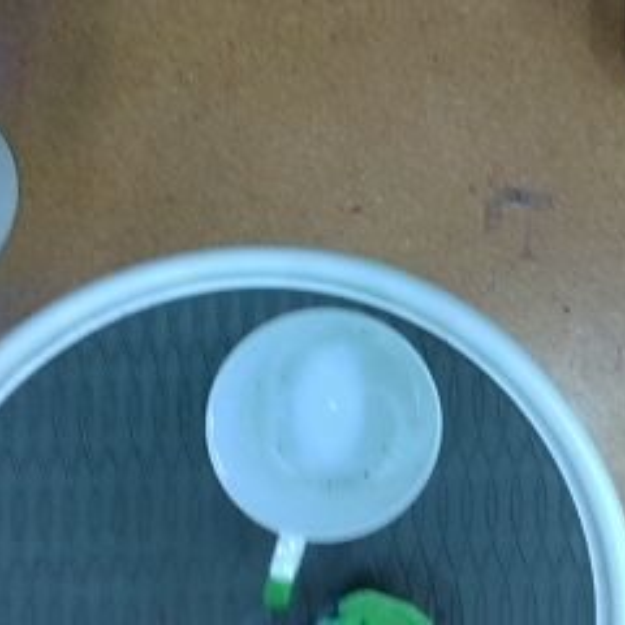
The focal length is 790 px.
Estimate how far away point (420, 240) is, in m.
0.513
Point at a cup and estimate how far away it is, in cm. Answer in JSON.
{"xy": [326, 415], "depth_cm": 31.6}
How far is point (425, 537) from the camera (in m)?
0.324
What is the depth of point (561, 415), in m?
0.317
